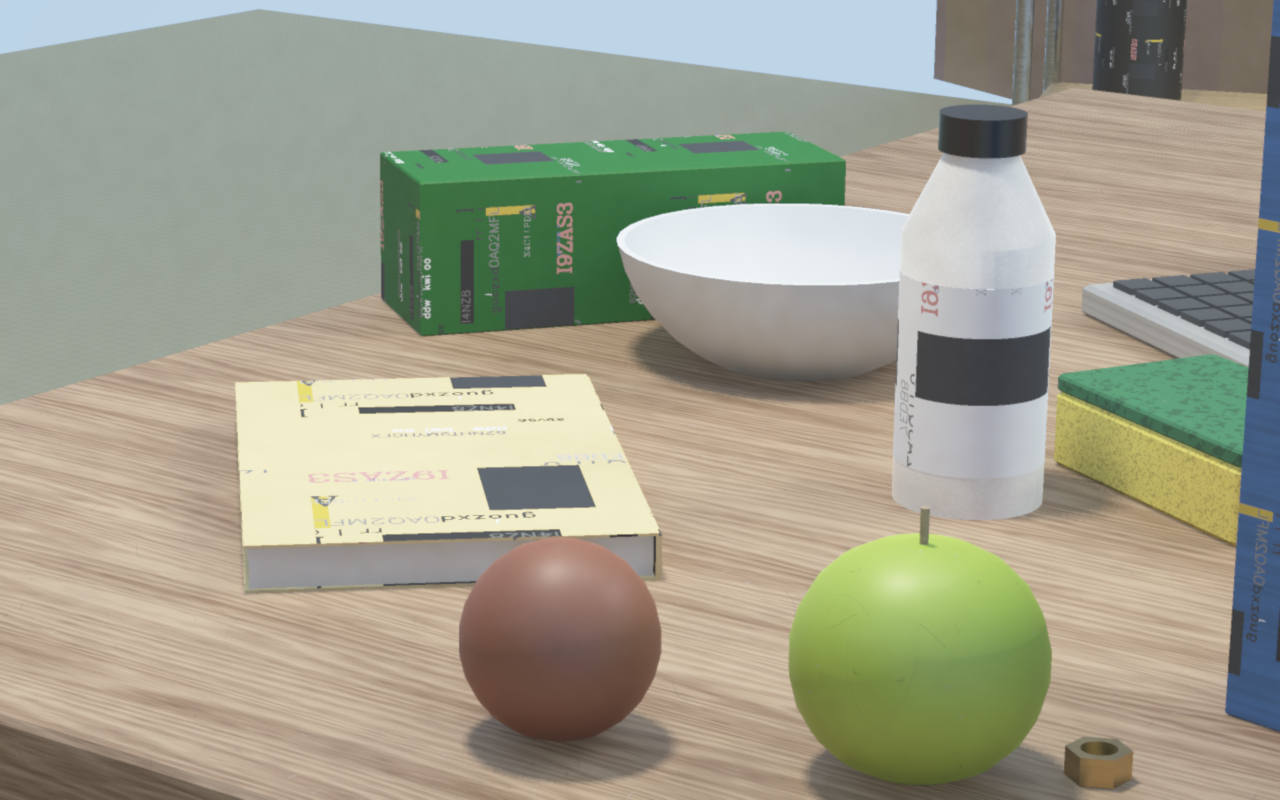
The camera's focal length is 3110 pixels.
Between the nut at (1098,762) and the box at (563,221), how far is it (cm)? roughly 52.2 centimetres
Which of the ball at (560,639) and the bottle at (974,326) is at the greater distance from the camera? the bottle
Along the viewing direction, how far away is the box at (563,221) (cm)? roughly 130.8 centimetres
What's the camera's distance to the nut at (1098,762) (cm)? roughly 84.1 centimetres
Camera distance of the spot at pixel (814,301) (cm)? roughly 119.2 centimetres
Let me know the depth of the spot at pixel (798,191). Give it in cm. roughly 133.9 centimetres
is the spot at pixel (966,76) further away than 1000 centimetres from cam
Answer yes or no. no
distance the ball at (560,639) and the bottle at (974,326)
Give it in cm. roughly 26.7 centimetres
